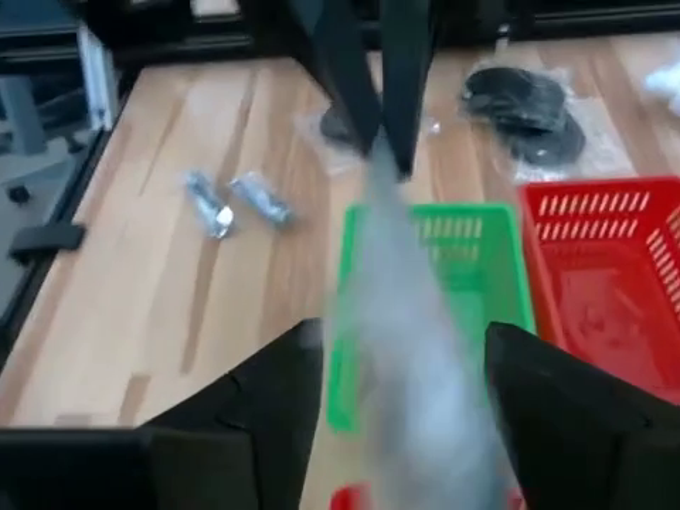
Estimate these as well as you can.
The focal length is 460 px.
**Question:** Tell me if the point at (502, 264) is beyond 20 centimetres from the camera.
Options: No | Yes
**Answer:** Yes

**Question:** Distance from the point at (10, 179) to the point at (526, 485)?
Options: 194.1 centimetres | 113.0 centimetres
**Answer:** 194.1 centimetres

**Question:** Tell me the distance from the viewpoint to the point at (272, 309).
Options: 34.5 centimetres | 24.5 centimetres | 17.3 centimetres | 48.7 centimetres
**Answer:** 34.5 centimetres

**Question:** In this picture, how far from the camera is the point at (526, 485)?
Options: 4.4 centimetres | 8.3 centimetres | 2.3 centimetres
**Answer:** 8.3 centimetres

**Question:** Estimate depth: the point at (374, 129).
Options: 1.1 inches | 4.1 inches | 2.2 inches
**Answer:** 4.1 inches

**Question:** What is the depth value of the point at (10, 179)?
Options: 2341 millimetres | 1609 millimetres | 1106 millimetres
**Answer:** 1609 millimetres

